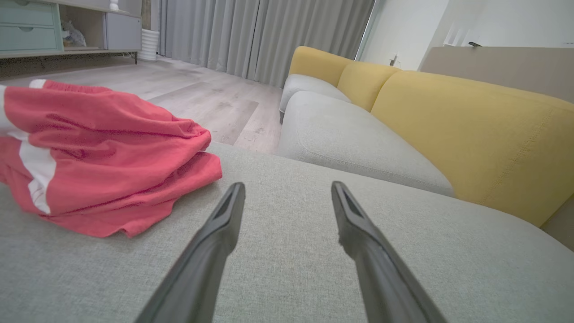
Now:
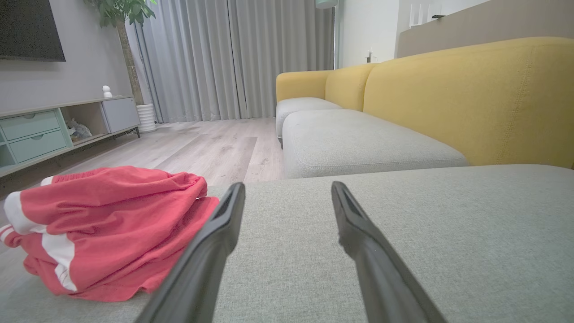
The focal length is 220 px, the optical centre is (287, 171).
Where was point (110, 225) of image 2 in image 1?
[100, 153]
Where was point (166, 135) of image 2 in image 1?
[164, 70]
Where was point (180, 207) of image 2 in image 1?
[179, 156]
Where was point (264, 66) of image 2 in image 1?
[287, 32]
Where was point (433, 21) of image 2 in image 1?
[467, 47]
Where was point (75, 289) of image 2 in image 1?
[48, 211]
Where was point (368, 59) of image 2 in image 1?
[392, 62]
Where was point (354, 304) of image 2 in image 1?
[332, 301]
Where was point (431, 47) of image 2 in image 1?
[456, 72]
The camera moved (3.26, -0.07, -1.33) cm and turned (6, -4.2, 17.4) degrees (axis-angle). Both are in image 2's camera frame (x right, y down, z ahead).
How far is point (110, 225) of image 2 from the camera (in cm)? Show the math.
In image 1: (100, 153)
Lens distortion: too large to triangulate
Estimated depth ≈ 24.1 cm
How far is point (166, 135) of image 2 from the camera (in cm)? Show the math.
In image 1: (164, 70)
Lens distortion: small
With the camera's turn undone = (164, 70) rotated by (-6, 4.2, -17.4) degrees = (168, 135)
Shift in x = 168 - 166 = 2 px, too small to triangulate
Estimated depth ≈ 266.2 cm
